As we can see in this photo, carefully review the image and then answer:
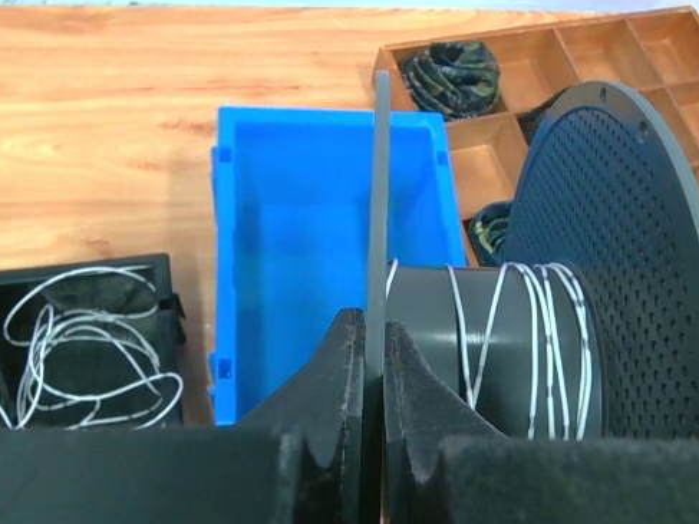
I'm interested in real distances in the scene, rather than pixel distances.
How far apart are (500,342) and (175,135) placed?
0.420 m

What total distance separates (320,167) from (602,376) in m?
0.333

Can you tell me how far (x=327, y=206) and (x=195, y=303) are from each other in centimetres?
13.1

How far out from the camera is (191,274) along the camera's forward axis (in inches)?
18.65

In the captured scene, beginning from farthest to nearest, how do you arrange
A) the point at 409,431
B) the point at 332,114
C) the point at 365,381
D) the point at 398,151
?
the point at 398,151 > the point at 332,114 > the point at 365,381 > the point at 409,431

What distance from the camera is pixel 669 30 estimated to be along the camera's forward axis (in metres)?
0.627

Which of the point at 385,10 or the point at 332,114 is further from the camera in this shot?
the point at 385,10

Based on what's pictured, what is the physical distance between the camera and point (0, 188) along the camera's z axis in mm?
479

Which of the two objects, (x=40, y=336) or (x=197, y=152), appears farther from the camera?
(x=197, y=152)

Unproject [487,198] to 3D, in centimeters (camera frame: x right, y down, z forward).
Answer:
(12.1, -5.5, 53.7)

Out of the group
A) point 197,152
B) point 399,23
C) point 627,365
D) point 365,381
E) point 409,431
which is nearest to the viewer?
point 409,431

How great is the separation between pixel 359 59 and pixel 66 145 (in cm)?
26.6

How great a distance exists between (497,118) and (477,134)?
0.023 meters

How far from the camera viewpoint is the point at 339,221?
1.663ft

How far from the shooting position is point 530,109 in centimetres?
52.4

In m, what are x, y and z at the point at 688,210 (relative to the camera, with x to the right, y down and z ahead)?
(0.068, -0.010, 0.121)

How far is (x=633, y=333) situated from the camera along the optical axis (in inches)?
5.55

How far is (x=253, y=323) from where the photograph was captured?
0.463 m

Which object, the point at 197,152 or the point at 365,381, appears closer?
the point at 365,381

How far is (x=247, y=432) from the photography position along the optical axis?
0.035 m

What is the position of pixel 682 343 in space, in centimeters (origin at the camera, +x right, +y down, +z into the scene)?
(6.7, 1.6, 12.1)

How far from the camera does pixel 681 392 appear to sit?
121mm

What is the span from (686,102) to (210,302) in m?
0.502
